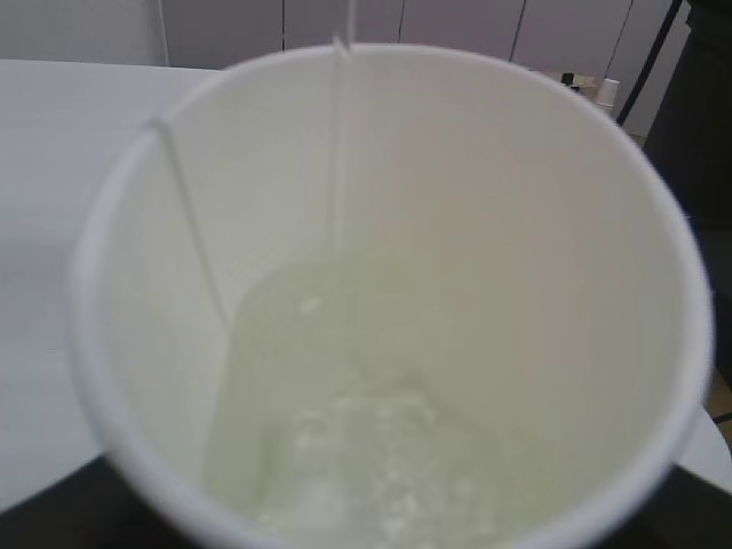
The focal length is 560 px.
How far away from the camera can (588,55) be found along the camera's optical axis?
2.096 meters

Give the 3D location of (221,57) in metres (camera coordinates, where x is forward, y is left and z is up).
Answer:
(1.765, 0.451, 0.618)

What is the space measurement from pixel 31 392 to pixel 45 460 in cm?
3.4

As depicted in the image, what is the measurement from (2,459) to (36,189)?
0.189 meters

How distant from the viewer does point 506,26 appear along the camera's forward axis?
190.7 cm

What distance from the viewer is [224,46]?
1743 millimetres

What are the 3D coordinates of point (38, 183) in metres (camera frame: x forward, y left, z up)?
(0.344, 0.198, 0.044)

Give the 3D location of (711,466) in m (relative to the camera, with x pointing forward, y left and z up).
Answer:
(0.229, -0.140, -0.085)

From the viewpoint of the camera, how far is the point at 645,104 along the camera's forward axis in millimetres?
2207

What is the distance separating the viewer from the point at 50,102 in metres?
0.432

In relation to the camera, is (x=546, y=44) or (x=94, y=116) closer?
(x=94, y=116)

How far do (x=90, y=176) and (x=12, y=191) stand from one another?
43 mm

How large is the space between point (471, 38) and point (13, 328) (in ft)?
6.193

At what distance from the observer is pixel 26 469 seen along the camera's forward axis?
0.200 meters

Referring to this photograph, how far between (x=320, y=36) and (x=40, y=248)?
1631mm

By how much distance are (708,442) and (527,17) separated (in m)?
1.941

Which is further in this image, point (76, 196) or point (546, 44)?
point (546, 44)

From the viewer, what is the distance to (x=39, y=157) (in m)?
0.368

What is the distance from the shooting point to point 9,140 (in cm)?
38.1

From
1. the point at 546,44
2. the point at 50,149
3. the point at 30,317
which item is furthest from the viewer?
the point at 546,44

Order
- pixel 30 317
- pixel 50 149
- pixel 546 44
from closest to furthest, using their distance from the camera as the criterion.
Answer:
pixel 30 317, pixel 50 149, pixel 546 44

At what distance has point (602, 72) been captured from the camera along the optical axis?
2.157 m
